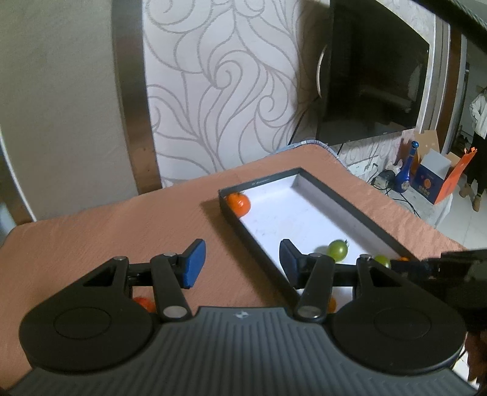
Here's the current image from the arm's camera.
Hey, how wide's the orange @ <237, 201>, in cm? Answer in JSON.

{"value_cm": 3.3}

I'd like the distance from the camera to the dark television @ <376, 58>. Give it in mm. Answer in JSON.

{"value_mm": 579}

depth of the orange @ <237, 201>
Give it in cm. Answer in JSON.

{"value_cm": 35.4}

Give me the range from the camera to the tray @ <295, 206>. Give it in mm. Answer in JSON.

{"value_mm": 393}

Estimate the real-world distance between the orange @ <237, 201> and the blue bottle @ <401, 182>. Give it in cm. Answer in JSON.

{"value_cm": 116.1}

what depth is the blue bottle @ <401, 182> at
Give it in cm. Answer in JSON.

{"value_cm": 107.0}

